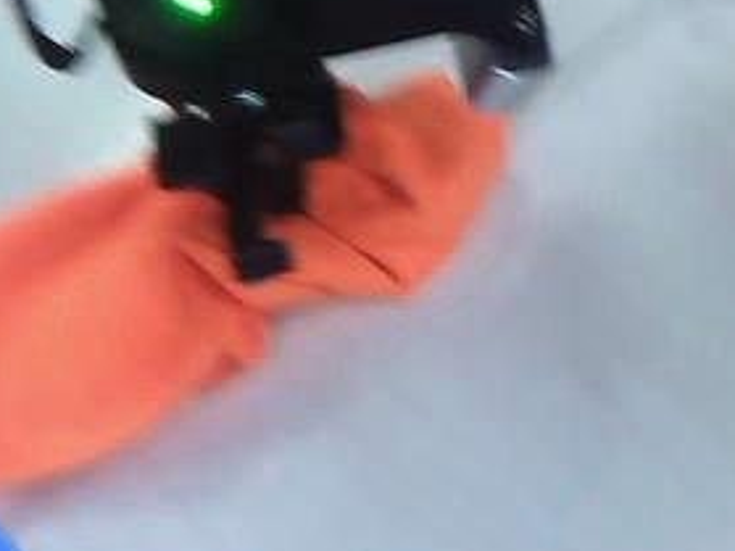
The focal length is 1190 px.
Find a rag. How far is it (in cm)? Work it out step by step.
Pixel: (159, 304)
Edges: (139, 163), (231, 379)
Size in the image = sqrt((231 - 139)^2 + (379 - 163)^2) = 235 px
Physical size ≈ 8.7 cm
Depth = focal length * physical size / size in the image = 1190 * 8.7 / 235 = 44.1 cm
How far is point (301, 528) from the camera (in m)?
0.400
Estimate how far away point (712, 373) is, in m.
0.426
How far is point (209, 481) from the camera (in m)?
0.408
